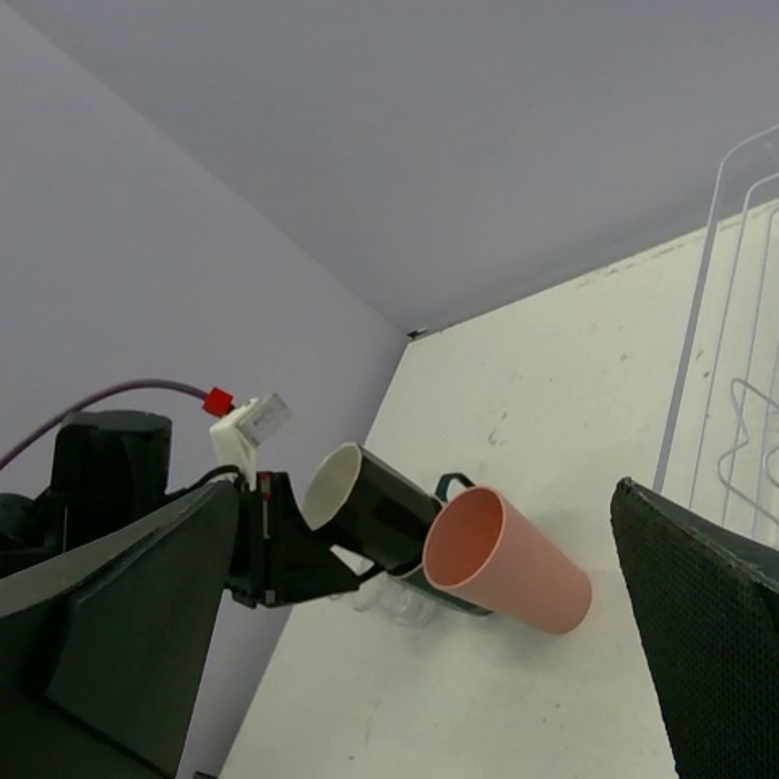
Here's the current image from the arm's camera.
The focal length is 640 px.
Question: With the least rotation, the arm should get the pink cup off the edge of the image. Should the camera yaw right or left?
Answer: left

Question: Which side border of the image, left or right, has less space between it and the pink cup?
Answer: right

